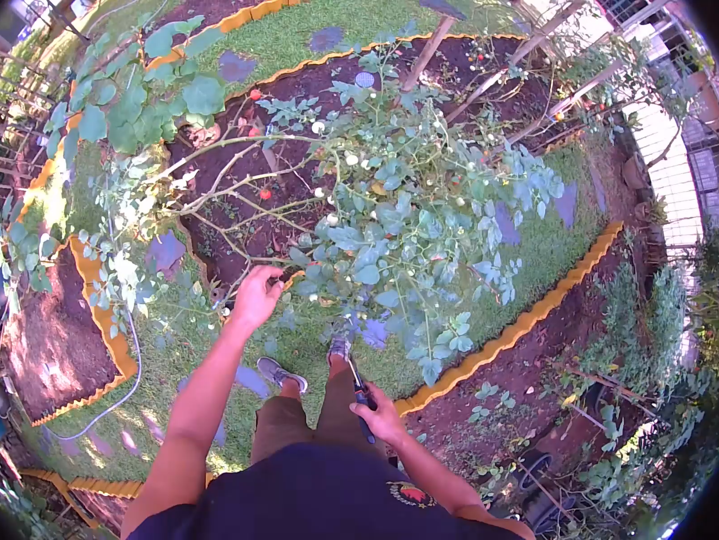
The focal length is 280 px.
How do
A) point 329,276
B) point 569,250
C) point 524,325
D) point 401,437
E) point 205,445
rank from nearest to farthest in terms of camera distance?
point 205,445
point 401,437
point 329,276
point 524,325
point 569,250

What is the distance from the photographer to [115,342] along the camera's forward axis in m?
1.085

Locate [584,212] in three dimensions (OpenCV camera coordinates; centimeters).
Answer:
(186.3, -45.9, 167.1)

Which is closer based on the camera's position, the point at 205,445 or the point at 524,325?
the point at 205,445

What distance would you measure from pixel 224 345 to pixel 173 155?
118.1cm

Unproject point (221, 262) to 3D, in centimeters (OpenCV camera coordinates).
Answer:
(-64.7, -3.5, 118.6)

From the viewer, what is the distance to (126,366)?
114.2 cm

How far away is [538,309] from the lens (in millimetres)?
1464

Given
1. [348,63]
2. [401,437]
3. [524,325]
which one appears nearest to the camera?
[401,437]

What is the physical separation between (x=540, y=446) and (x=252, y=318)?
260.9 cm

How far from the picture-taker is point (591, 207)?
170.7 centimetres

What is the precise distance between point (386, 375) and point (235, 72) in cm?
201.3

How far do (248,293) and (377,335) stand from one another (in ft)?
3.212

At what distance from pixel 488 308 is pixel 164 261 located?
185.8cm

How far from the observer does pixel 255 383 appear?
1282 millimetres

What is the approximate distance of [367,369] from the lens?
4.342 feet

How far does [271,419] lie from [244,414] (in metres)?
0.760

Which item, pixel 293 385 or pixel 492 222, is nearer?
pixel 492 222

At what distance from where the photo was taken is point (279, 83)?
1164mm

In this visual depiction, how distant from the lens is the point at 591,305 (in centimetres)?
152.1

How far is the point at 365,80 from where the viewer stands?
1.123 meters

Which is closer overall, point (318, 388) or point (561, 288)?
point (318, 388)

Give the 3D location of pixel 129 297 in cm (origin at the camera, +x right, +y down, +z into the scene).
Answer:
(-41.7, 5.3, 37.3)
